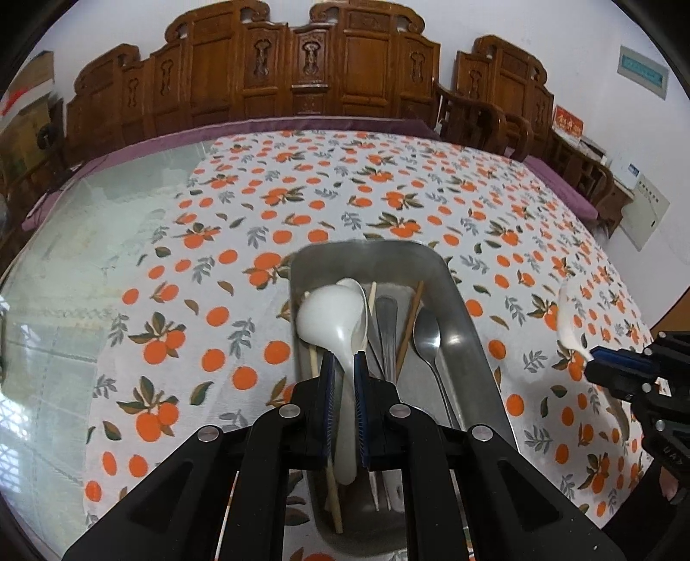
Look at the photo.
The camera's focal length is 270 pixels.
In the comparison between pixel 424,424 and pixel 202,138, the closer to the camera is pixel 424,424.
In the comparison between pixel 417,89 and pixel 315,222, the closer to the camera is pixel 315,222.
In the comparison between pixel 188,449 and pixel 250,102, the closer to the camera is pixel 188,449.
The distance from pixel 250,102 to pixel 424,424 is 1293 millimetres.
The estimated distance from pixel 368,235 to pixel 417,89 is 1130 millimetres.
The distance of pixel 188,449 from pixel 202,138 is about 1102 millimetres.
